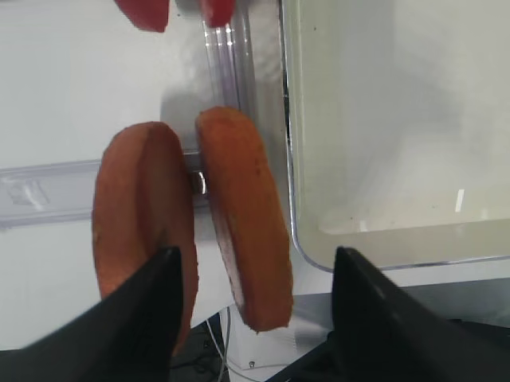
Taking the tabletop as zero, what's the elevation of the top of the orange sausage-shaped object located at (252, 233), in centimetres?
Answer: 10
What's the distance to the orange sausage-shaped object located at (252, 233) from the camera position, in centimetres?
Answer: 12
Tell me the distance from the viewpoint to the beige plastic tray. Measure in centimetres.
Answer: 20
